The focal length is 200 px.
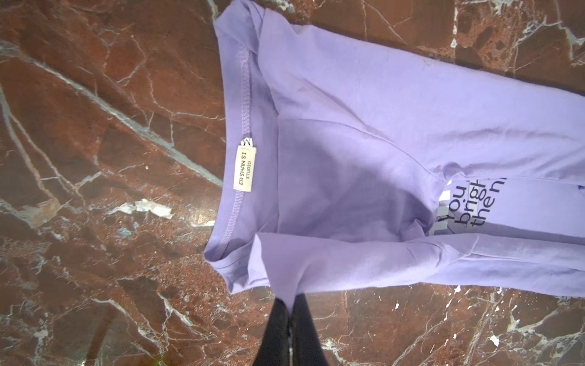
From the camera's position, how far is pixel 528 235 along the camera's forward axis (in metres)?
0.24

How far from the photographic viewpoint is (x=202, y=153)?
181 millimetres

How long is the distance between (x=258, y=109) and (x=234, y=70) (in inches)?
1.27

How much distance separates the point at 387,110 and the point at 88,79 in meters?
0.24

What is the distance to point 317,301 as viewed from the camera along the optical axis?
243 mm

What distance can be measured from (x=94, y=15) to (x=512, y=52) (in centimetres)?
34.2

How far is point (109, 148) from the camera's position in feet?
0.56

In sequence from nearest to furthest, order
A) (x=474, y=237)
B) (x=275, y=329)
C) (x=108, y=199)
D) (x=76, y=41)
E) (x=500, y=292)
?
(x=275, y=329) < (x=76, y=41) < (x=108, y=199) < (x=474, y=237) < (x=500, y=292)

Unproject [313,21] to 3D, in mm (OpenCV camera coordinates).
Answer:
(17, -118, 161)

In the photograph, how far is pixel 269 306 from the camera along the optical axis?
0.24 m

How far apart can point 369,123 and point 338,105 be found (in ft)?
0.10

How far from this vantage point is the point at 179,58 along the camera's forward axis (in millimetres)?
158

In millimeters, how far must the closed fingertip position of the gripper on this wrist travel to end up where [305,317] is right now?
22

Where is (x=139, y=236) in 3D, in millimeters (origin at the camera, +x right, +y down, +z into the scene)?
(-145, 49, 196)

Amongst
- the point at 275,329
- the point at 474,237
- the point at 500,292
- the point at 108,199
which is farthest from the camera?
the point at 500,292

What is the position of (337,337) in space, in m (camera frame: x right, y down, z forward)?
(0.059, 0.188, 0.265)

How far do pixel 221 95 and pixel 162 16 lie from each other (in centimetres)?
6.2

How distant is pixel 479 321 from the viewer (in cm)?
28.8

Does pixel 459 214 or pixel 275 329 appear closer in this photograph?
pixel 275 329

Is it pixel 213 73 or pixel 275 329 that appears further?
pixel 213 73

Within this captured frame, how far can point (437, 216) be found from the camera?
22.3 cm

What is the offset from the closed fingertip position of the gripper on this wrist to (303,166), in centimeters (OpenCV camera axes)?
(1.2, -6.4, 9.2)

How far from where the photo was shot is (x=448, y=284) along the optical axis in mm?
243

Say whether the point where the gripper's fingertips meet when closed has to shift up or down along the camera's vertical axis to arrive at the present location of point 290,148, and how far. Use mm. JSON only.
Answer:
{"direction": "up", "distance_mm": 78}

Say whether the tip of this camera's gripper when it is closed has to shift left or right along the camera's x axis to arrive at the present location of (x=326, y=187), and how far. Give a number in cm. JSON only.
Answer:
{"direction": "right", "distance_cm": 3.4}

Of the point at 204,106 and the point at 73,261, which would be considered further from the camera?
the point at 73,261

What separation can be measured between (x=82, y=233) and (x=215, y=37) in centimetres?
20.3
